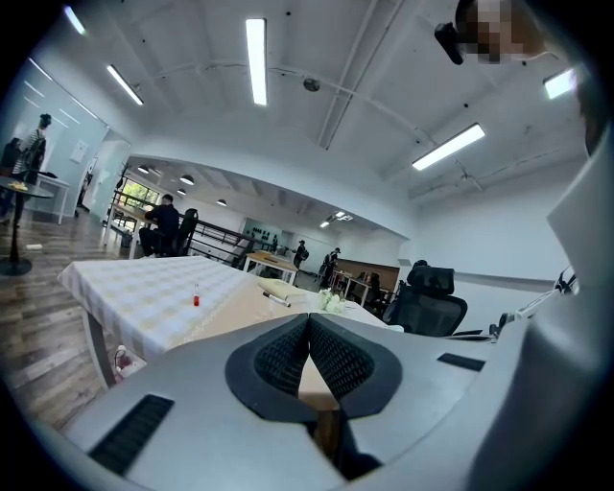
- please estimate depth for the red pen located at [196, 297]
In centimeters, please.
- approximately 38.5 centimeters
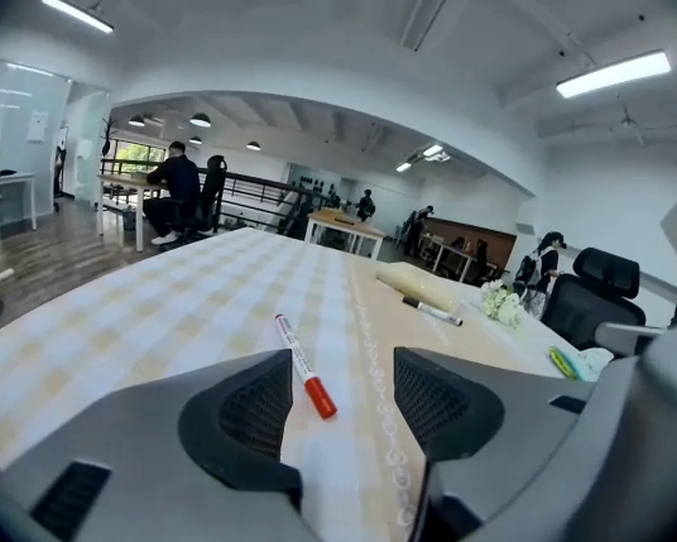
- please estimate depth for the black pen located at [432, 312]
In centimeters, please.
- approximately 41.3 centimeters
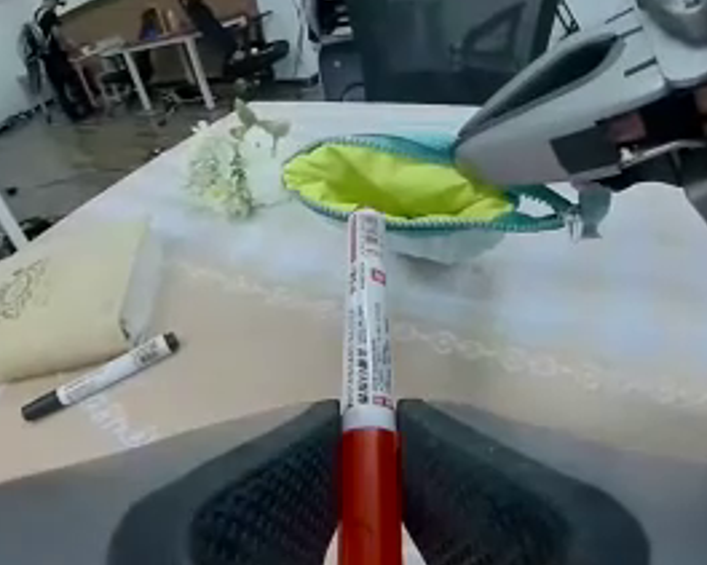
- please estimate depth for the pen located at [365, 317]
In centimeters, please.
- approximately 13.8 centimeters
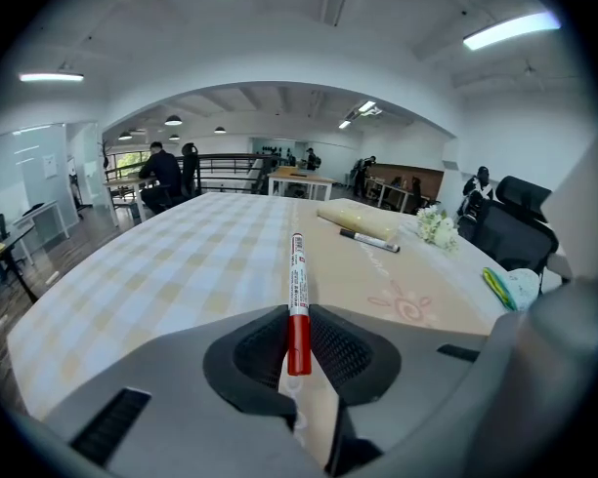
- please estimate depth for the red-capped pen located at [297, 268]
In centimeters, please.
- approximately 13.4 centimeters
